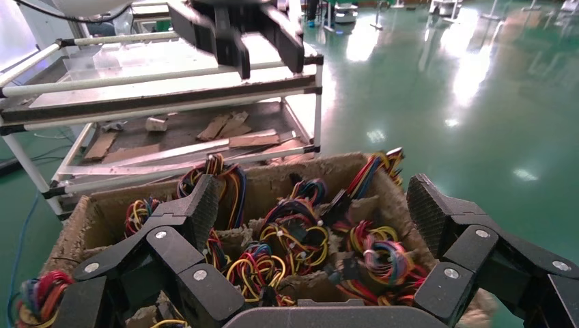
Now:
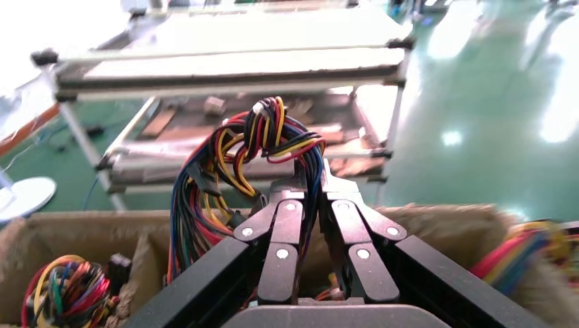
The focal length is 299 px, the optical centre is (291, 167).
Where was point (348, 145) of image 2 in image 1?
[284, 145]
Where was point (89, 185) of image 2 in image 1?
[22, 222]
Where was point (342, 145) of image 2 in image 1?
[279, 146]
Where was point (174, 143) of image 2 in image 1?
[123, 164]
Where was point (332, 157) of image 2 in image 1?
[272, 157]
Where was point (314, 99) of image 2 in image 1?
[248, 110]
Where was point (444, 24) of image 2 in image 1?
[354, 35]
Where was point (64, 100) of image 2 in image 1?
[9, 132]
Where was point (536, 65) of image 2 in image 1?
[430, 66]
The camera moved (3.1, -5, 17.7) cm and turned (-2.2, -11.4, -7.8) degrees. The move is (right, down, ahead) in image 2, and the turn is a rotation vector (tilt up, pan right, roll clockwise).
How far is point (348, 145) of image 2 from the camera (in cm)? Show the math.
Match in image 1: (284, 145)
Lens distortion: small
Without the rotation = (284, 145) rotated by (2.2, 11.4, 7.8) degrees = (348, 136)
Parallax in y = 136 - 145 = -9 px, too small to triangulate
Estimated depth ≈ 119.7 cm
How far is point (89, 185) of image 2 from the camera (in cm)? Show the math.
Match in image 1: (22, 222)
Lens distortion: small
Without the rotation = (22, 222) rotated by (2.2, 11.4, 7.8) degrees = (112, 175)
Parallax in x = 112 - 89 = 23 px
Pixels from centre = 112 - 291 = -179 px
Depth = (focal length * move right - pixels from centre * move ahead) / parallax = (299 * 3.1 - (-179) * 17.7) / 23 = (926.9 - (-3168.3)) / 23 = 4095.2 / 23 = 178.1 cm
